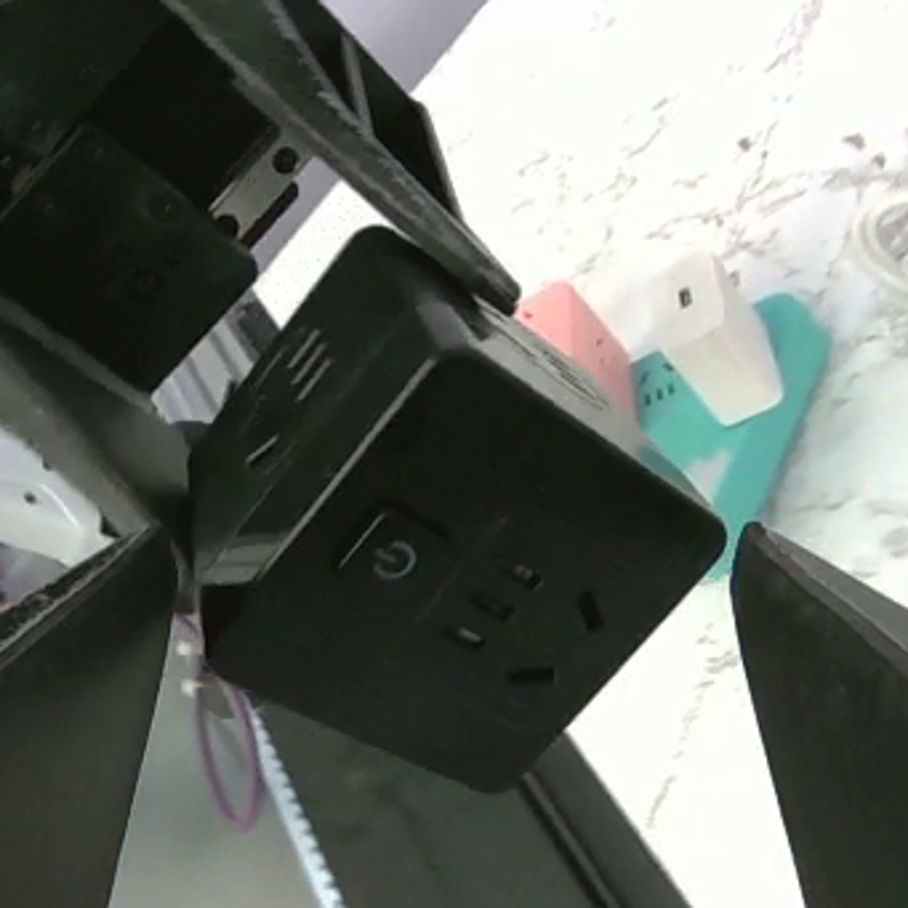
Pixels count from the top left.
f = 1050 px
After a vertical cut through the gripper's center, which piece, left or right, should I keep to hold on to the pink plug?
right
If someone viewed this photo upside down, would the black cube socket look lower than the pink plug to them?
no
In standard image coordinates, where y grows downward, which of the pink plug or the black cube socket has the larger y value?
the black cube socket
